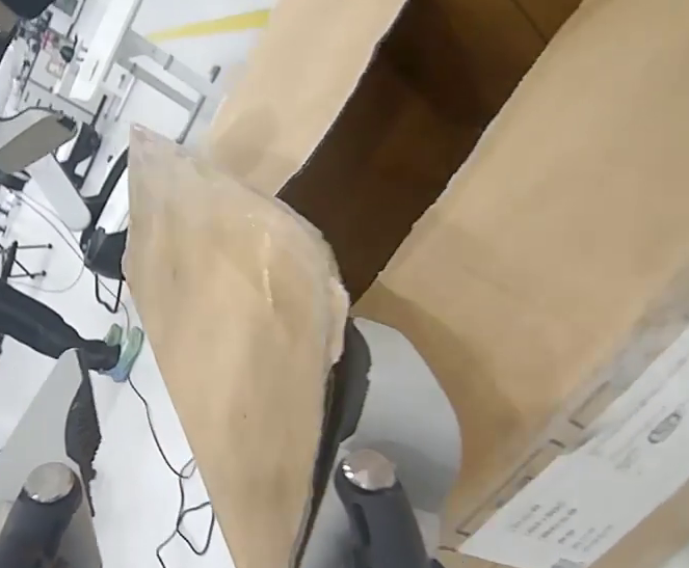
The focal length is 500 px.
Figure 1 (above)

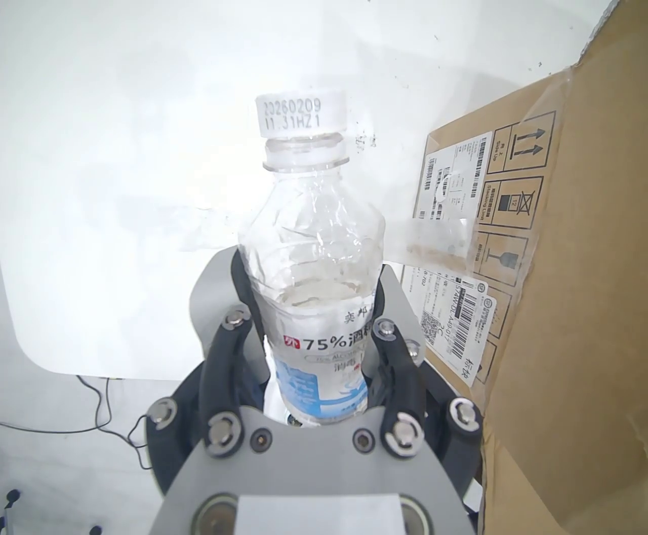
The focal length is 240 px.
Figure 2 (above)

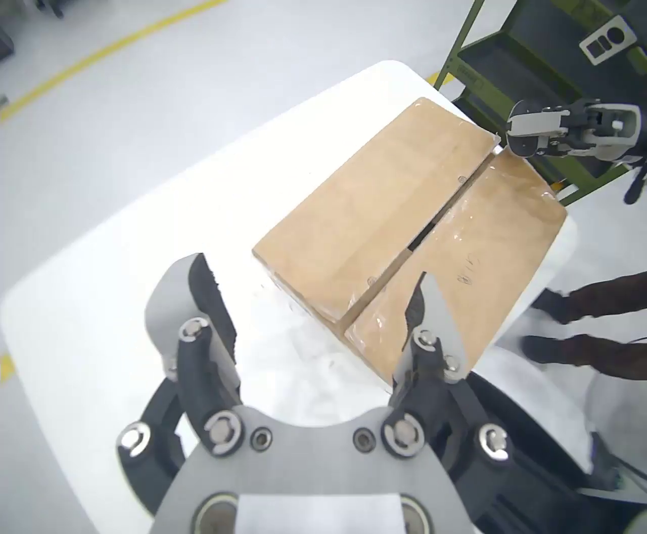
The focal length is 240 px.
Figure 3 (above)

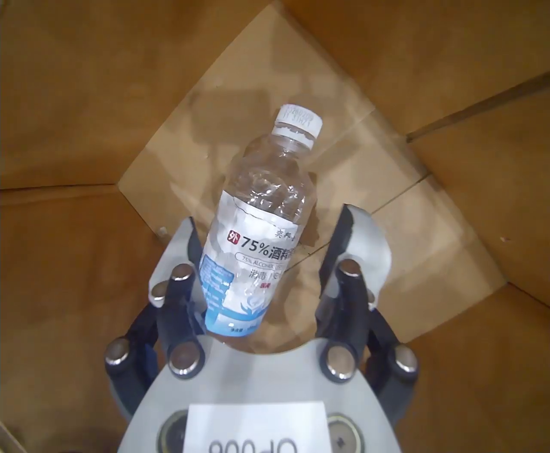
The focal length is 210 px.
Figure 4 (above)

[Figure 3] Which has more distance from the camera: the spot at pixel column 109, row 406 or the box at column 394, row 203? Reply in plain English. The more distant is the spot at pixel column 109, row 406.
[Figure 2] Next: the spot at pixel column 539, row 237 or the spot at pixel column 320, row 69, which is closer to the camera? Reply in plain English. The spot at pixel column 539, row 237 is closer to the camera.
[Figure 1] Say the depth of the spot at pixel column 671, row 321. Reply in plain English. Roughly 11.9 centimetres.
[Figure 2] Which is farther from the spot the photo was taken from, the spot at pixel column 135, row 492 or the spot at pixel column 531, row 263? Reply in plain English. That's the spot at pixel column 135, row 492.
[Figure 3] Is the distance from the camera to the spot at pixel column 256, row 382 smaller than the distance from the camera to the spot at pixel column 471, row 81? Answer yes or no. yes
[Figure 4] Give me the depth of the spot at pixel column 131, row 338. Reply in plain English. It's about 7.6 centimetres away.
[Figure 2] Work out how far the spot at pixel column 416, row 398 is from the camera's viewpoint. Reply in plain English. The spot at pixel column 416, row 398 sits about 6.8 centimetres away.
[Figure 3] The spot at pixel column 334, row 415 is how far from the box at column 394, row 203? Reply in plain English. The distance is about 31.7 centimetres.
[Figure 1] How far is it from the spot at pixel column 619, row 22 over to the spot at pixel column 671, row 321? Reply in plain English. About 9.3 centimetres.
